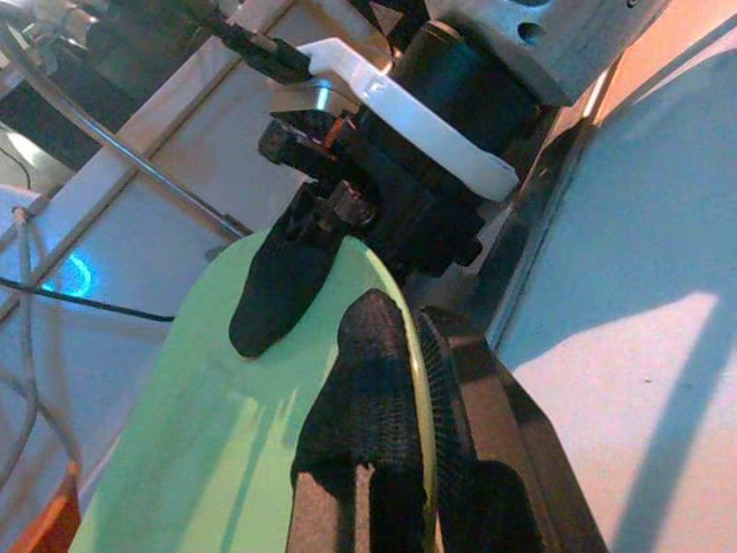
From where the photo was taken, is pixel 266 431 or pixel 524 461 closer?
pixel 524 461

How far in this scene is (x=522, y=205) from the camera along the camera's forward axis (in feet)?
0.62

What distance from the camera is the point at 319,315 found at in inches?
6.40

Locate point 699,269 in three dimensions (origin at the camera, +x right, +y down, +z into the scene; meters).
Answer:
(0.079, -0.003, 0.113)

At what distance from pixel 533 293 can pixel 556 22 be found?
3.23 inches

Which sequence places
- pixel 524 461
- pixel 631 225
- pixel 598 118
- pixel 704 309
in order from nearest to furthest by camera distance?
pixel 524 461 → pixel 704 309 → pixel 631 225 → pixel 598 118

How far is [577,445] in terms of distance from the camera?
0.357 feet

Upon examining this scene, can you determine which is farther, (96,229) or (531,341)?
(96,229)

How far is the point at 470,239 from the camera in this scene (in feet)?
0.56

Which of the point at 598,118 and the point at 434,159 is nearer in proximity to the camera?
the point at 434,159

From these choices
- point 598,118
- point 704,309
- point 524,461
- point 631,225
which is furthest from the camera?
point 598,118

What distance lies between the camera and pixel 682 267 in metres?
0.12

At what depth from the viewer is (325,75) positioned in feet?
0.55

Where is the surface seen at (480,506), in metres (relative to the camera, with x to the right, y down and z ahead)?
(0.014, 0.030, 0.062)

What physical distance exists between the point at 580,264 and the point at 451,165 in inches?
1.99

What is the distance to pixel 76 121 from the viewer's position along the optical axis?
46.6cm

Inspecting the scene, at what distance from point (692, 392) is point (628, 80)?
0.474 feet

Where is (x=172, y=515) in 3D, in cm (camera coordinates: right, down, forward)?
(-8.1, 9.4, 18.7)

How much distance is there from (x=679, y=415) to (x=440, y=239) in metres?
0.09

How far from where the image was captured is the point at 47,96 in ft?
1.46

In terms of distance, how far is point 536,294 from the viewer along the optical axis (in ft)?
0.50

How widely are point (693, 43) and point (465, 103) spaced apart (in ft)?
0.31

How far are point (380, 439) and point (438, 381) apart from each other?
15 mm
